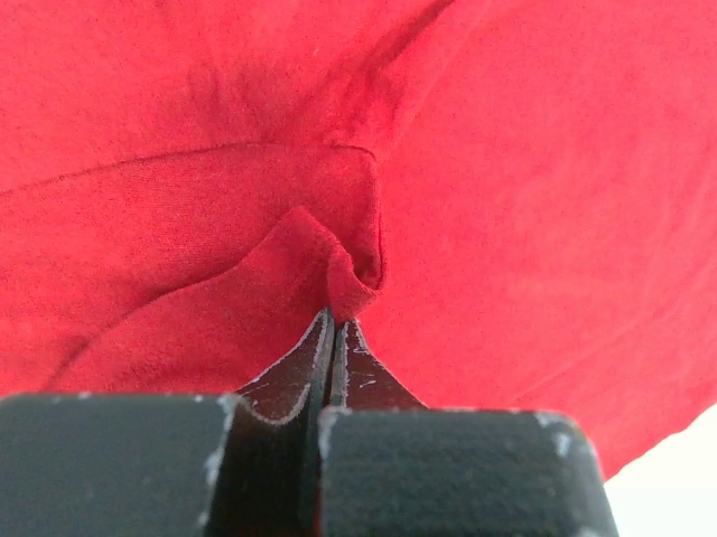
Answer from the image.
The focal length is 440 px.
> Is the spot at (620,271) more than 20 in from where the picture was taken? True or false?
False
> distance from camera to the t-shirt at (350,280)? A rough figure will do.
7 in
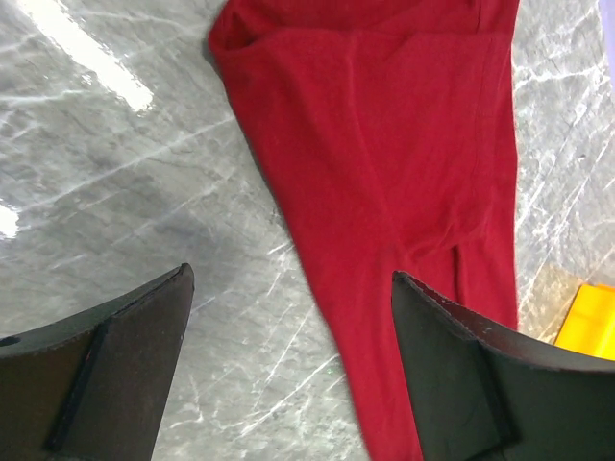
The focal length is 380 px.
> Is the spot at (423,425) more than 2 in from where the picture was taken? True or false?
True
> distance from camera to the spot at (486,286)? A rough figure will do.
17 in
